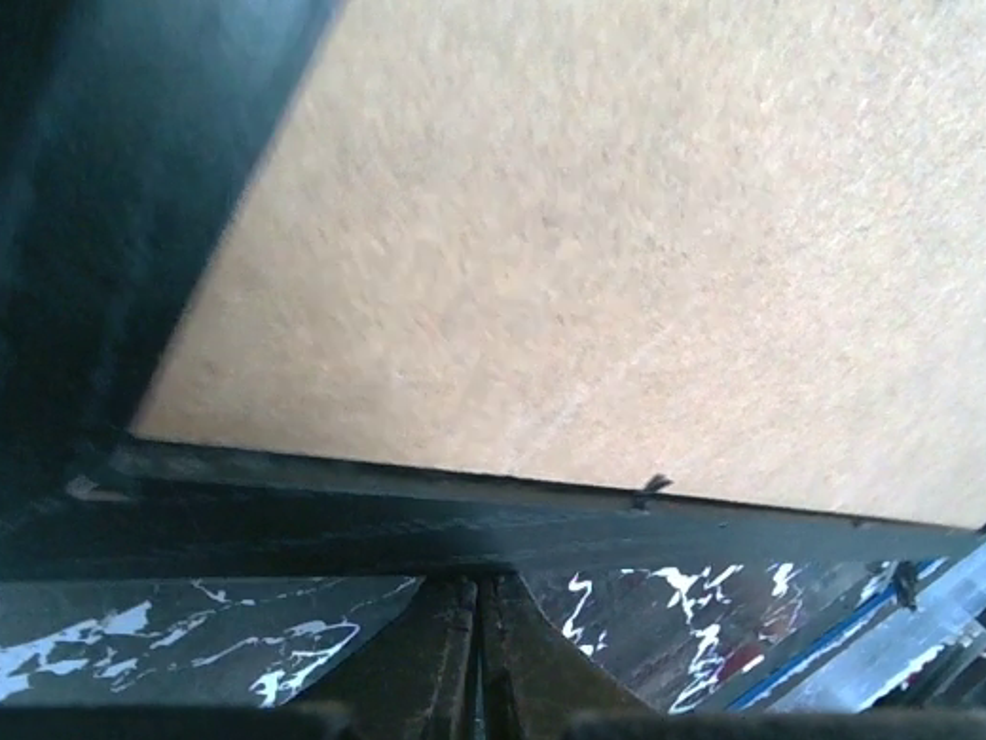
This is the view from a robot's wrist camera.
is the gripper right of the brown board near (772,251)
No

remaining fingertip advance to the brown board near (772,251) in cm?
~2.1 cm

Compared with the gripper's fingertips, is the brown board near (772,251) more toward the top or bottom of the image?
Top

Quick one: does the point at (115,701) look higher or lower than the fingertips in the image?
Lower

